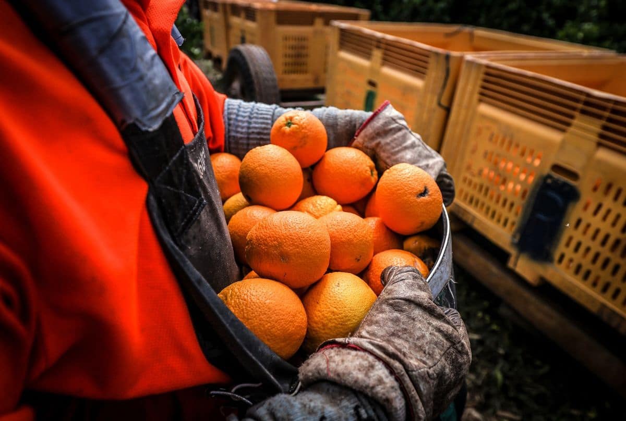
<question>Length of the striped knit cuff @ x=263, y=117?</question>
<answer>200 mm</answer>
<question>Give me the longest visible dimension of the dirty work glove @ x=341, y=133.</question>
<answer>296 mm</answer>
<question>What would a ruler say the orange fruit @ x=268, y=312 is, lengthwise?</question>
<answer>76 mm</answer>
